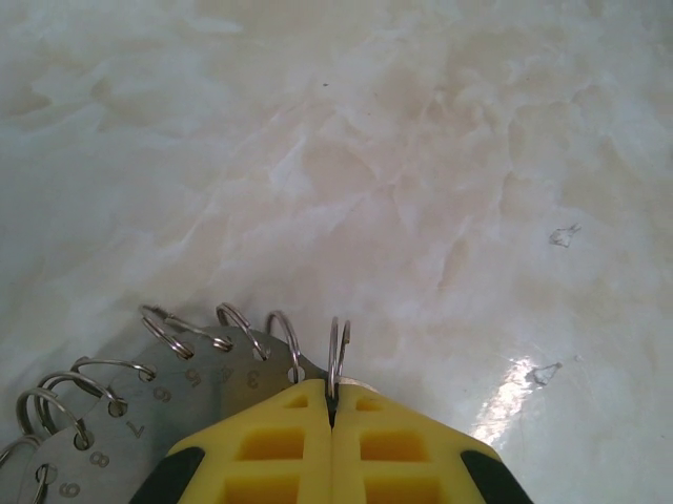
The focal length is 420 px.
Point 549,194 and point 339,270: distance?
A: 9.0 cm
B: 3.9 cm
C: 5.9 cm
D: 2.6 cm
A
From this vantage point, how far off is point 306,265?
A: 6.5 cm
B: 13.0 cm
B
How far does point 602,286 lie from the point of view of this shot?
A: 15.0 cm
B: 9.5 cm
A
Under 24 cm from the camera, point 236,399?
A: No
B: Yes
B
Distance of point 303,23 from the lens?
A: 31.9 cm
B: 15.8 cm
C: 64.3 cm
B
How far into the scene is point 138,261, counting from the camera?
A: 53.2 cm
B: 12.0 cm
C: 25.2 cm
B
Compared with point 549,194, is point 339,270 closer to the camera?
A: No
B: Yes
B
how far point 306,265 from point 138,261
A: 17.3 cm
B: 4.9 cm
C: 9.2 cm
B
